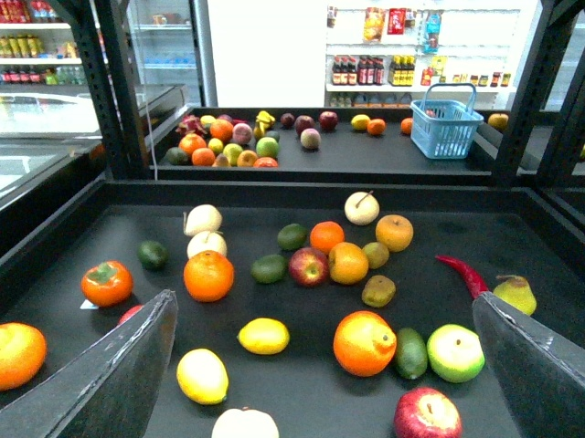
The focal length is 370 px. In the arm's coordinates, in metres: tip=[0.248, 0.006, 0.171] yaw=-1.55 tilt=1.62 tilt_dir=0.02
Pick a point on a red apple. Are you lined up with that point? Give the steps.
Red apple: pixel (427, 416)
Spot straight below the gripper: below the image
Gap right in the image ≈ 0.143 m
Gap up in the image ≈ 0.201 m
Image right, in the arm's axes = (cos(yaw), sin(yaw)) = (cos(-1.55), sin(-1.55)) = (0.021, -1.000)
Image up, in the arm's axes = (-sin(yaw), cos(yaw)) = (1.000, 0.021)
Move = gap right × image right + gap up × image up = 0.143 × (0.021, -1.000) + 0.201 × (1.000, 0.021) = (0.204, -0.139) m
Target = tip + move = (0.248, 0.006) + (0.204, -0.139) = (0.452, -0.133) m
Length of the move = √(0.204² + (-0.139)²) = 0.247 m
Lined up (within 0.02 m)? 0.247 ≥ 0.02, so no
